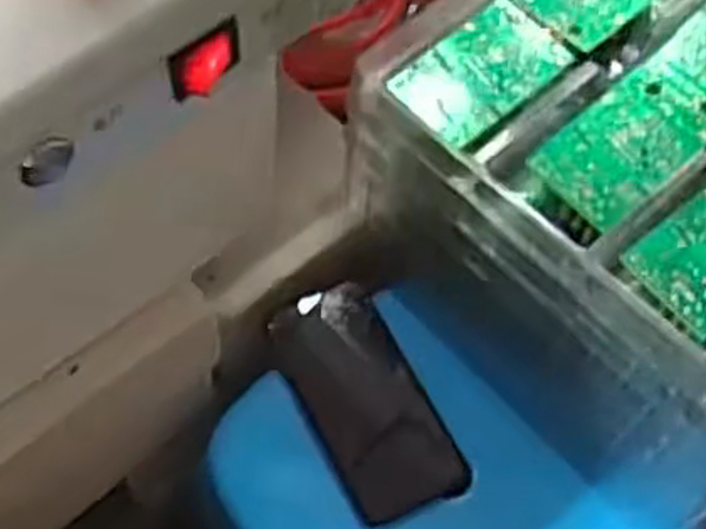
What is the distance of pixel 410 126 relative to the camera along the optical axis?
0.609 meters

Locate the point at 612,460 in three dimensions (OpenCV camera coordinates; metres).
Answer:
(0.158, 0.121, 0.653)

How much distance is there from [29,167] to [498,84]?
32.5 cm

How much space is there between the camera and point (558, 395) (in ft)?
2.197

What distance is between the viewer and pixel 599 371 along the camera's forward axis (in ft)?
1.969

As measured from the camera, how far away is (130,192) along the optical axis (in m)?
0.530

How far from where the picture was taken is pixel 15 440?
0.597 m

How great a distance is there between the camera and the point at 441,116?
60.6 centimetres

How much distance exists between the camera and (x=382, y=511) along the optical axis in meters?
0.666

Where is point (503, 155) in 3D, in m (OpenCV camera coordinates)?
(0.084, -0.061, 0.604)

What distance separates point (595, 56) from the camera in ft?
2.061

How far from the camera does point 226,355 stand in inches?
29.32

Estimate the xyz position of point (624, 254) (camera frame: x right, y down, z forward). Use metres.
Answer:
(0.143, -0.005, 0.570)
